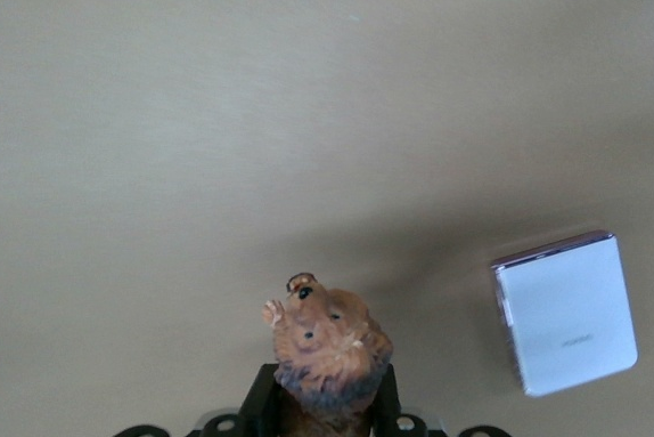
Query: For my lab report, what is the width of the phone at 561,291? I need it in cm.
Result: About 7.4 centimeters
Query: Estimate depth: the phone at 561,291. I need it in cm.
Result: About 26.0 centimeters
